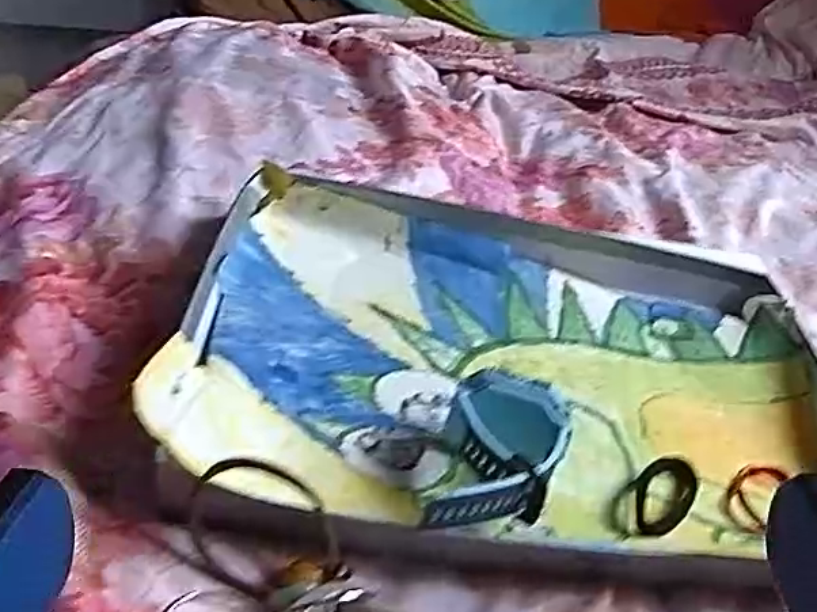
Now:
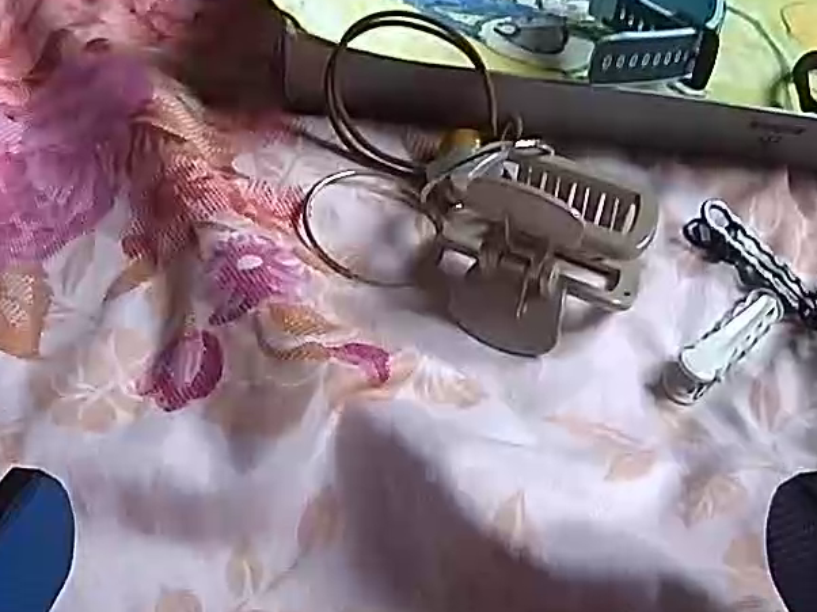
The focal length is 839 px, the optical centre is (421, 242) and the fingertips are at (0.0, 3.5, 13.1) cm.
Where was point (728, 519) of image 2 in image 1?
out of view
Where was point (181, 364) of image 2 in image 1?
out of view
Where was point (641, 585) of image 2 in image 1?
out of view
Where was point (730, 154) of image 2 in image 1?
[559, 575]
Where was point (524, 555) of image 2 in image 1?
out of view
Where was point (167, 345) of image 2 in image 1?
out of view
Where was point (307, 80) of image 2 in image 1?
[175, 493]
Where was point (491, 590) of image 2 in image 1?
out of view
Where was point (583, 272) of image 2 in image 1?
out of view
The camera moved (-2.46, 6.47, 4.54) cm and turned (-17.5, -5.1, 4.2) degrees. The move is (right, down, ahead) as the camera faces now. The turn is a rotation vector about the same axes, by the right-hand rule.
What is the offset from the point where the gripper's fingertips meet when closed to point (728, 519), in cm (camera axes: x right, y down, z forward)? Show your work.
Same point in image 1: out of view, so can't triangulate
Depth ≈ 18.2 cm
Right of the camera ≈ 7.3 cm
Down from the camera ≈ 6.6 cm
Offset = (right, down, depth) − fingertips = (7.3, 6.6, 18.2) − (0.0, 3.5, 13.1) = (7.3, 3.1, 5.1) cm
Would closing now pinch that exact spot? no
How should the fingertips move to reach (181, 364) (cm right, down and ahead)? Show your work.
Same point in image 1: out of view, so can't triangulate
Depth ≈ 19.9 cm
Right of the camera ≈ -5.9 cm
Down from the camera ≈ 3.0 cm
Offset = (right, down, depth) − fingertips = (-5.9, 3.0, 19.9) − (0.0, 3.5, 13.1) = (-5.9, -0.5, 6.8) cm
Would closing now pinch that exact spot? no
